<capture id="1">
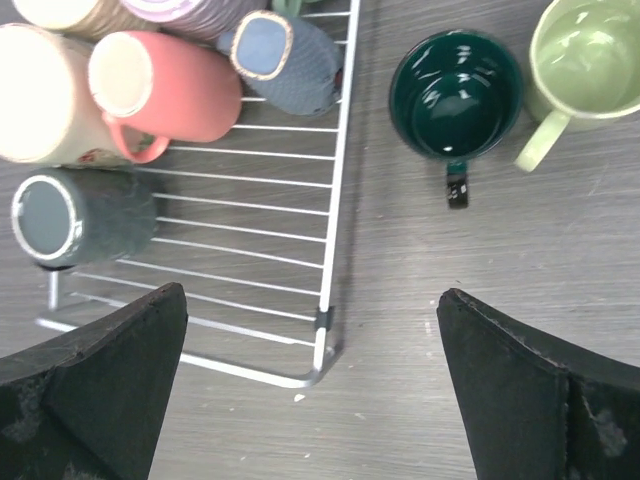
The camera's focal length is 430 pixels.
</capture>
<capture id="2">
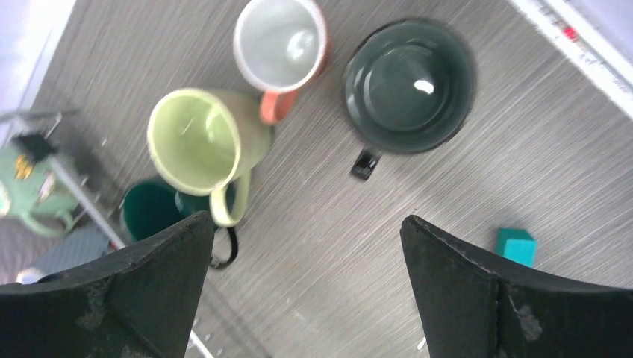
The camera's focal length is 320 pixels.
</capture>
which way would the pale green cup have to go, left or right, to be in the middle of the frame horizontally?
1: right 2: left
1
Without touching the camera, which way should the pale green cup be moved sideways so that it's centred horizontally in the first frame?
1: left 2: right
1
